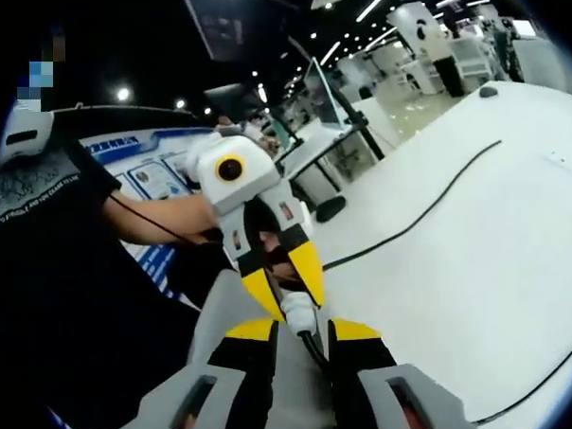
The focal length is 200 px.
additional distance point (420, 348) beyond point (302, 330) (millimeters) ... 57
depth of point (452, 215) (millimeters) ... 258
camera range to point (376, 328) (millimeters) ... 225
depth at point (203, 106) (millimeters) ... 3367
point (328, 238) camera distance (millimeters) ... 481
